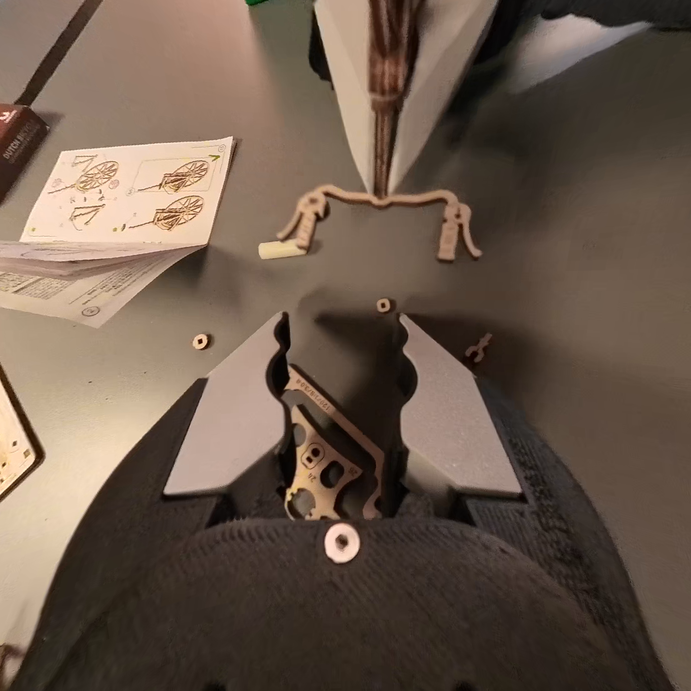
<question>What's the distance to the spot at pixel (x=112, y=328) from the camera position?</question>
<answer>185 millimetres</answer>
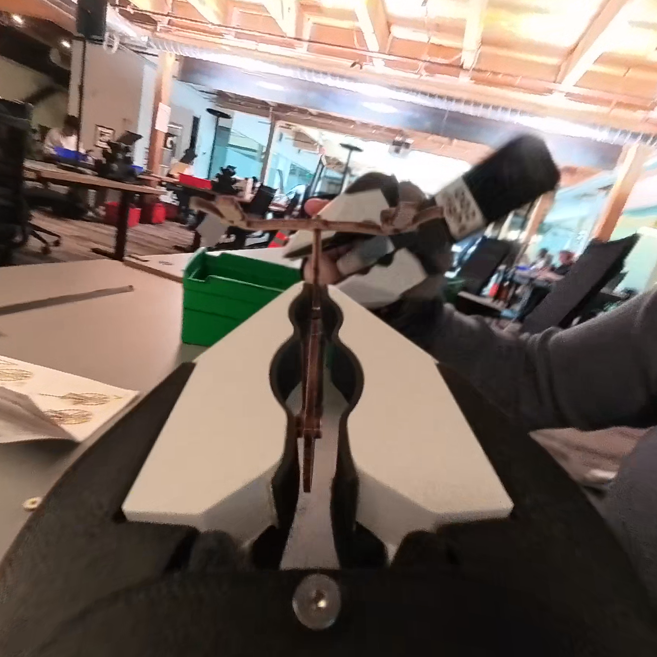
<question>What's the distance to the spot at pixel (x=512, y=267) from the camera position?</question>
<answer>4998 millimetres</answer>
